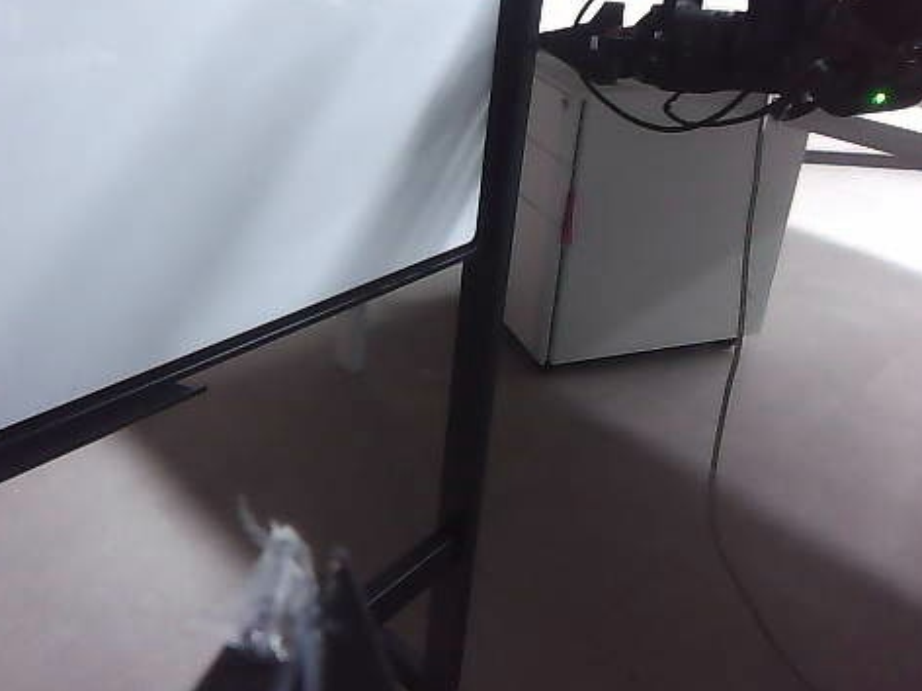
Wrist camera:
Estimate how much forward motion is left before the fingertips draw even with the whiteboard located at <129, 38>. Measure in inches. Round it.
The whiteboard located at <129, 38> is 16 inches ahead.
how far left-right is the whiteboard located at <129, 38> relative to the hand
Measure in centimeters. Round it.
Looks like 14 centimeters to the left.
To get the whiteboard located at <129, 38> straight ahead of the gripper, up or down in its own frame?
It's down in the gripper's frame.
